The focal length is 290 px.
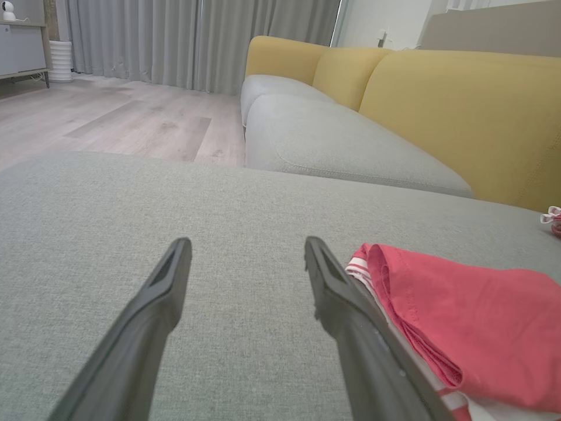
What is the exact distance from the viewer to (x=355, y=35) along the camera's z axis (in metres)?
2.732

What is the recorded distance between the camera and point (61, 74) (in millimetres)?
2556

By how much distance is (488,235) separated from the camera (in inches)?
16.41

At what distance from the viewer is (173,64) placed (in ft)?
10.941

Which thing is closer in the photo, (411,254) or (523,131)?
(411,254)

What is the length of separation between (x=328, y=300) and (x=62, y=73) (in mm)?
3546

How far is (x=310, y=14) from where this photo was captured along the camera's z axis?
10.888 feet

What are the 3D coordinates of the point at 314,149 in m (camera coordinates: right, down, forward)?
(0.084, -0.154, 0.746)

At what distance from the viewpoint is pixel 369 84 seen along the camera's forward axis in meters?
1.629

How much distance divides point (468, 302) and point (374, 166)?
0.547 metres

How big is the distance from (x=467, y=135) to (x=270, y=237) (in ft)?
2.842

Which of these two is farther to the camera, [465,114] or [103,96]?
[103,96]

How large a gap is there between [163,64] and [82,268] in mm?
3798

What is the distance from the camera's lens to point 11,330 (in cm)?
16.3

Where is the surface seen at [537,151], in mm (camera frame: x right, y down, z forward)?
(598, -137, 718)

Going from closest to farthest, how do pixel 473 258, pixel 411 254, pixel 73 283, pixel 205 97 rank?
1. pixel 73 283
2. pixel 411 254
3. pixel 473 258
4. pixel 205 97

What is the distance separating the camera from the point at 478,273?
25.0cm

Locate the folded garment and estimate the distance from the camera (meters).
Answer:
(487, 332), 0.215 meters
